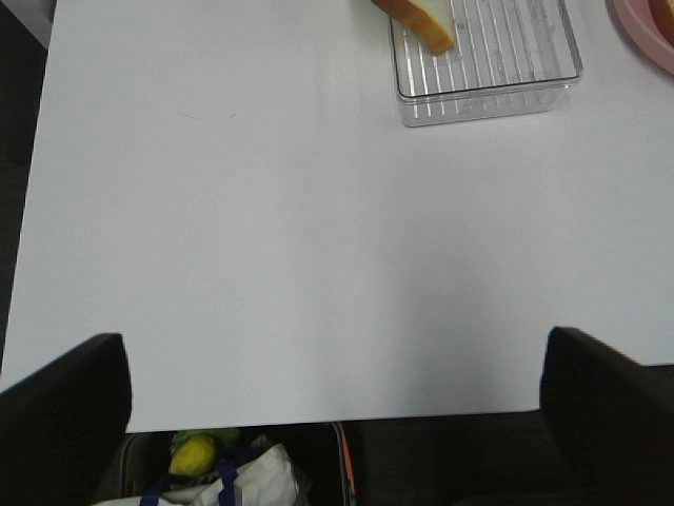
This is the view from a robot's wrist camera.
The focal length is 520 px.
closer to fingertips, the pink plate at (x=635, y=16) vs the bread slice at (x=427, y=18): bread slice
